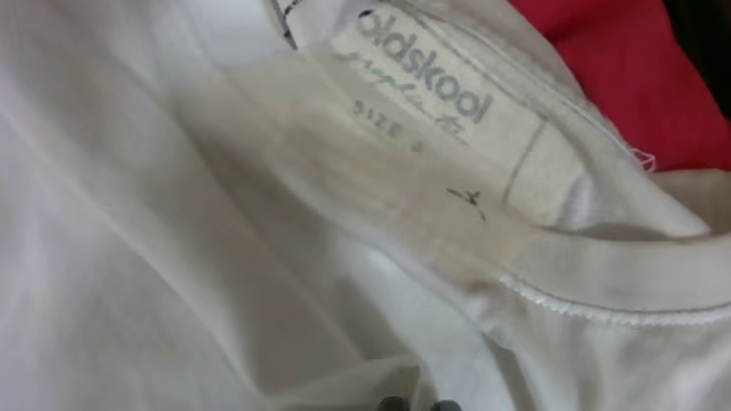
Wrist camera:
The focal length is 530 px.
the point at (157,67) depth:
0.11 m.
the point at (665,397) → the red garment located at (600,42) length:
0.08 m.
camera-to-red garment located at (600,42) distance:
0.13 m.
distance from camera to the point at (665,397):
0.11 m.
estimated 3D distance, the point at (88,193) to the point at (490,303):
0.08 m.
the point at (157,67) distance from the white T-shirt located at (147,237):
0.03 m.
